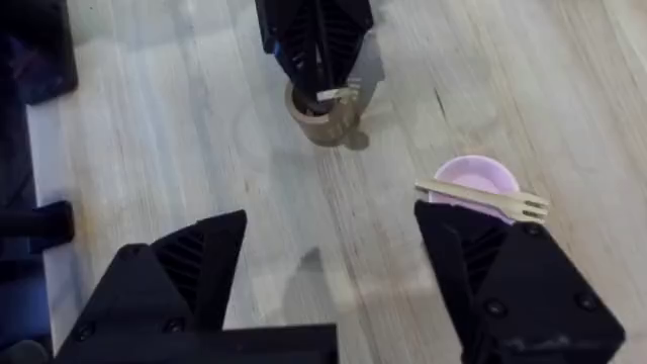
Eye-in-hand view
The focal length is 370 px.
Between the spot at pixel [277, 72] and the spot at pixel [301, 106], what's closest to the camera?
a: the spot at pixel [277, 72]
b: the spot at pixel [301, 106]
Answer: b
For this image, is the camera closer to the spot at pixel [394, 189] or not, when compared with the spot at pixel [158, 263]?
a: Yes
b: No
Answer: b
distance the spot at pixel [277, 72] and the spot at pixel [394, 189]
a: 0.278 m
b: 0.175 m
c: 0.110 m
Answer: b
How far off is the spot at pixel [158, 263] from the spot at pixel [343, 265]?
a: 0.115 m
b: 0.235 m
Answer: b
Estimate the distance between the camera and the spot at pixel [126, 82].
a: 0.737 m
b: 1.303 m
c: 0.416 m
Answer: c
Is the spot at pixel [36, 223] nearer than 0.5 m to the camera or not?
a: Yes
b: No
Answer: a
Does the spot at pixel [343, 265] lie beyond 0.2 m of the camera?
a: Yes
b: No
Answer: a
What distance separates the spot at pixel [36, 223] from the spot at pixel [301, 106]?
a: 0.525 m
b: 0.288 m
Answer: b
